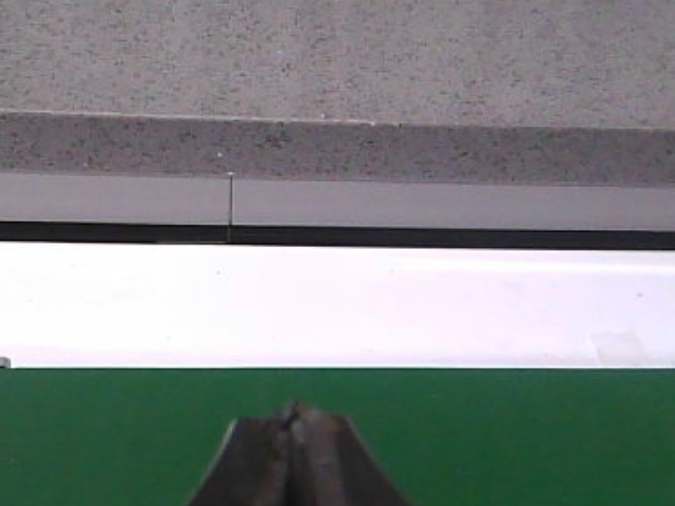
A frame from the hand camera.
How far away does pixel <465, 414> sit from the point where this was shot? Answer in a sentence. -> Pixel <465, 414> is at a depth of 38.3 cm.
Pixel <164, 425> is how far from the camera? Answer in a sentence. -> Seen from the camera, pixel <164, 425> lies at a depth of 36.3 cm.
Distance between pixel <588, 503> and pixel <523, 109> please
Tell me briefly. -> Straight-line distance, pixel <588, 503> to pixel <523, 109>: 25.3 cm.
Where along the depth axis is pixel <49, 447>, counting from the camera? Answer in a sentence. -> The camera sees pixel <49, 447> at a depth of 34.9 cm.
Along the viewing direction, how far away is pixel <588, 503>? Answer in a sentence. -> In this image, the depth of pixel <588, 503> is roughly 35.4 cm.
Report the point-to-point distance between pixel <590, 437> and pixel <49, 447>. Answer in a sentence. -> Between pixel <590, 437> and pixel <49, 447>, the distance is 22.3 cm.
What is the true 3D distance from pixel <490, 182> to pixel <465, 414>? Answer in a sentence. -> From pixel <490, 182> to pixel <465, 414> it is 20.1 cm.
